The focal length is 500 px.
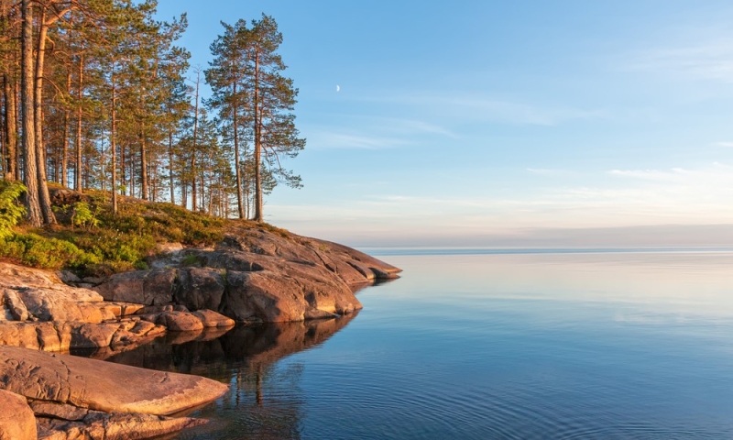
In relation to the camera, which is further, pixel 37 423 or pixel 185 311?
pixel 185 311

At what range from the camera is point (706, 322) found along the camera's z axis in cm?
2028

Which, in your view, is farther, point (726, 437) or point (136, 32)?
point (136, 32)

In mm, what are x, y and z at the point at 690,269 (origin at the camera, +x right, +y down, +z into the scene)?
(34520, 5224, 53500)

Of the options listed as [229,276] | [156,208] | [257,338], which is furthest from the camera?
[156,208]

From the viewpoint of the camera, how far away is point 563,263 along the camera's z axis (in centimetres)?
6944

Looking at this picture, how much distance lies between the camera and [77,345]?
49.1 feet

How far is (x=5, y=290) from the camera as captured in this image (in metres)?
15.4

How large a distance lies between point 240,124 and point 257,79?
3.92m

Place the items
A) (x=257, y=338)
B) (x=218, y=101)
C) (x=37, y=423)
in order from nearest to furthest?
(x=37, y=423), (x=257, y=338), (x=218, y=101)

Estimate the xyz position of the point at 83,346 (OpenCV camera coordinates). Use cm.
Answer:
(-846, 377, 1502)

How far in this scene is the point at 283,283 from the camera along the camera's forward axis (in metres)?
22.1

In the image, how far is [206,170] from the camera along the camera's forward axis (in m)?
48.5

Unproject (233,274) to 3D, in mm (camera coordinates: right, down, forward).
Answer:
(-5660, 2315, 21312)

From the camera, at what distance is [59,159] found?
1962 inches

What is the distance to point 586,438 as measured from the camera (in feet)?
28.4

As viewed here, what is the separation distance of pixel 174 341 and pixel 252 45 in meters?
29.4

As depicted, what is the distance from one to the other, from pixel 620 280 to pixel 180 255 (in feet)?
106

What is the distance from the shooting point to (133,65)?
24406 millimetres

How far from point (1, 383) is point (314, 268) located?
18811 mm

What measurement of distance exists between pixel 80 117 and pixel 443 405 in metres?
32.0

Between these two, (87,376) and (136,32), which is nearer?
(87,376)

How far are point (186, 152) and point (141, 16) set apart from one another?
94.8 feet
